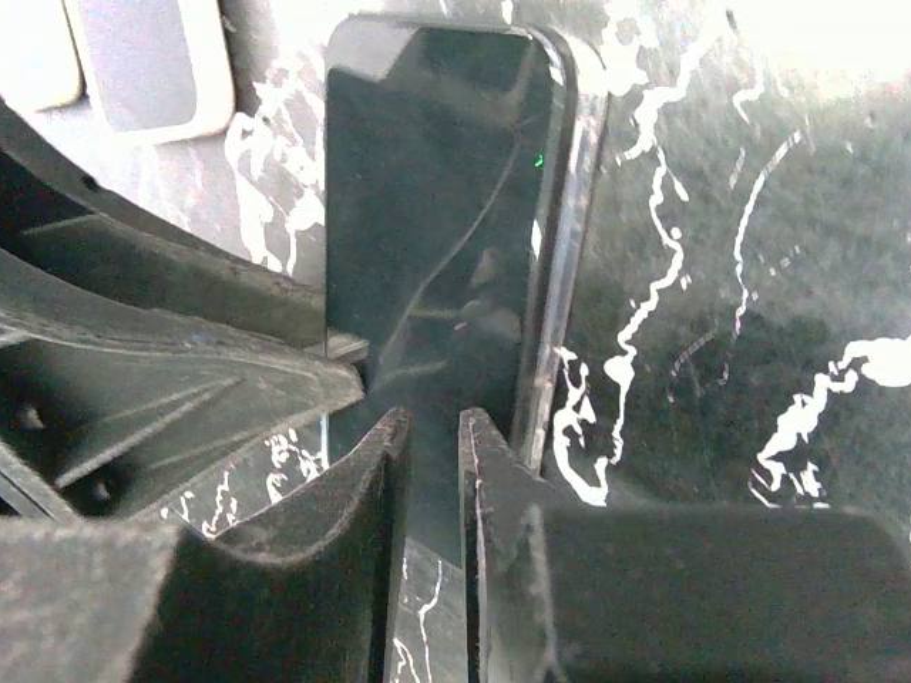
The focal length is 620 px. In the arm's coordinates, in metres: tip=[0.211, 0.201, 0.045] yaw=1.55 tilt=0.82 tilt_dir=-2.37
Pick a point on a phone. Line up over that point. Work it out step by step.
Phone: at (466, 107)
Where the gripper would land: (484, 391)
Offset right in the image: about -0.005 m
Offset up in the image: about 0.071 m
Image right, in the arm's axes = (cos(yaw), sin(yaw)) = (cos(1.55), sin(1.55)) = (0.021, 1.000)
Image up, in the arm's axes = (-sin(yaw), cos(yaw)) = (-1.000, 0.021)
Move = offset right * image right + offset up * image up = -0.005 * (0.021, 1.000) + 0.071 * (-1.000, 0.021) = (-0.071, -0.004) m
Goal = tip + move = (0.211, 0.201) + (-0.071, -0.004) = (0.140, 0.197) m
Distance to move = sqrt((-0.071)^2 + (-0.004)^2) = 0.071 m
Lined up before the move (within 0.02 m)? 0.071 >= 0.02, so no
